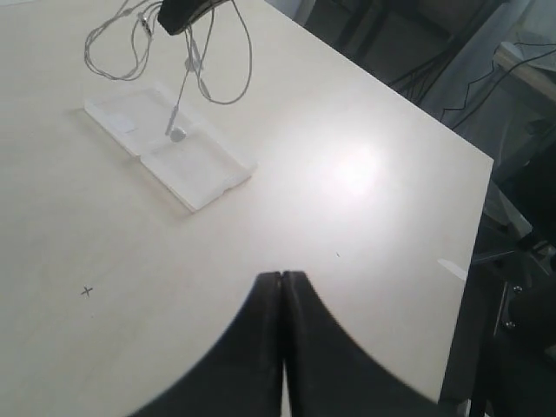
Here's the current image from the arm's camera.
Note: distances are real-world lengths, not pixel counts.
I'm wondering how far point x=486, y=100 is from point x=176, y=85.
131.4 cm.
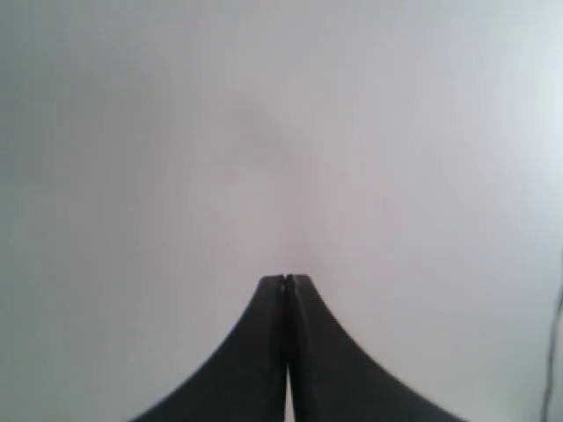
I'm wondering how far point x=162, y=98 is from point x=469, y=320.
64.8 cm.
